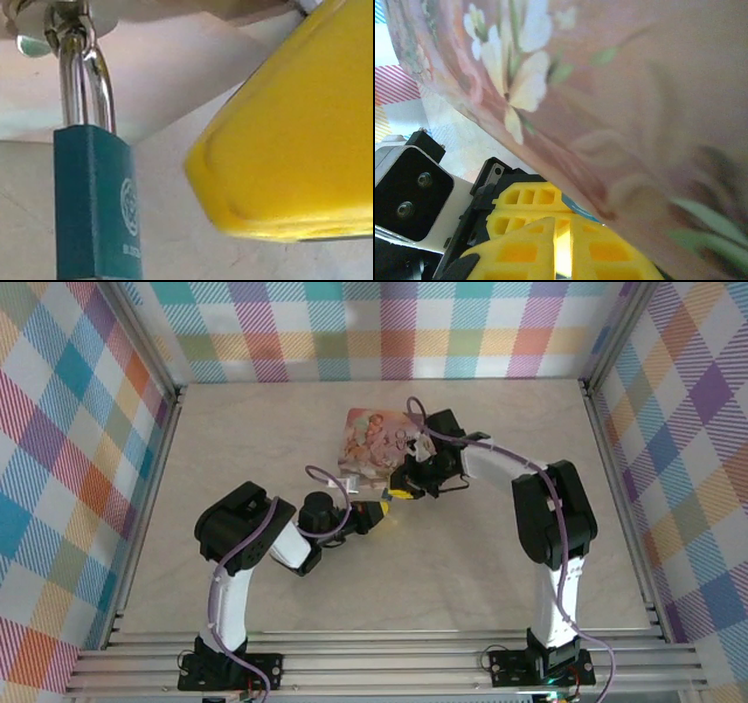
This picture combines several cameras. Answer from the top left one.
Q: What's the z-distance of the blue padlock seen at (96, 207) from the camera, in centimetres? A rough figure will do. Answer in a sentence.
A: In this image, the depth of the blue padlock seen at (96, 207) is roughly 8 cm.
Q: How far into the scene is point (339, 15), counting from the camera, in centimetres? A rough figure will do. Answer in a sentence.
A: Seen from the camera, point (339, 15) lies at a depth of 8 cm.
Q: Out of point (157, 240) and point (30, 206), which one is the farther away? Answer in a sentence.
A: Looking at point (157, 240) and point (30, 206), the one further back is point (157, 240).
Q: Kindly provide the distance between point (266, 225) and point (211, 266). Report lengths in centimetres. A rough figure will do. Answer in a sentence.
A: The actual distance between point (266, 225) and point (211, 266) is close to 15 cm.
